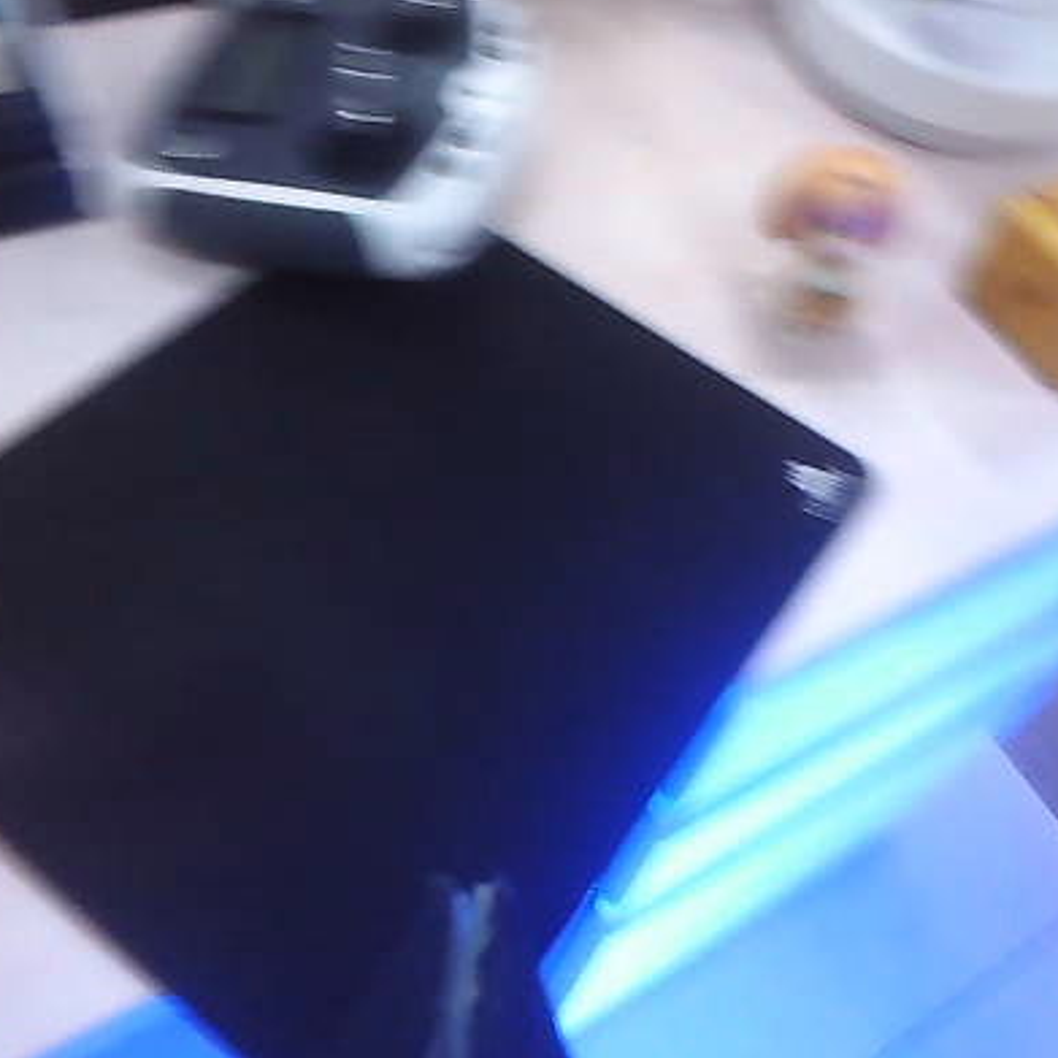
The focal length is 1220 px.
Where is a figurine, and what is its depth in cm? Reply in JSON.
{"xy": [832, 201], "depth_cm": 49.0}
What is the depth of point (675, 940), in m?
0.96
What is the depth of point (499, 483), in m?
0.48
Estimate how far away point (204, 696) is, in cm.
40.6
